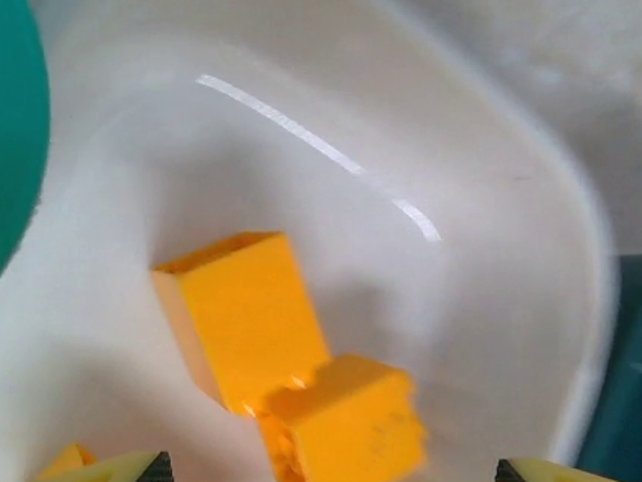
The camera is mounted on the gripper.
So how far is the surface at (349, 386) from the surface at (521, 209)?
Approx. 74 mm
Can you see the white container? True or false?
True
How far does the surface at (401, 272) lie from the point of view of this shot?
Approx. 209 mm
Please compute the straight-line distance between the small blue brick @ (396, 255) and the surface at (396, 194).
No small blue brick in this image
